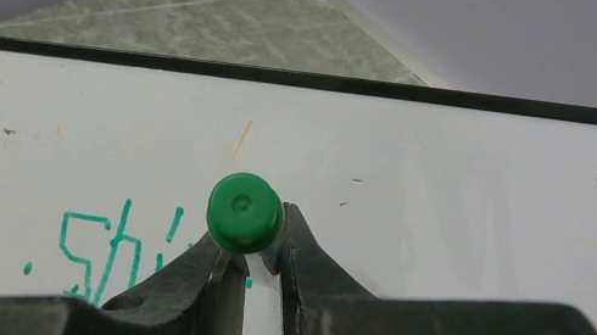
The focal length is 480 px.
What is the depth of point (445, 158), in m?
0.17
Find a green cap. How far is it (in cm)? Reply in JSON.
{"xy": [243, 207], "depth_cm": 9.3}
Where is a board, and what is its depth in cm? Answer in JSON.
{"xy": [32, 154], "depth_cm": 19.8}
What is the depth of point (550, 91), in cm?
39.2
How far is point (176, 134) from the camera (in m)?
0.19
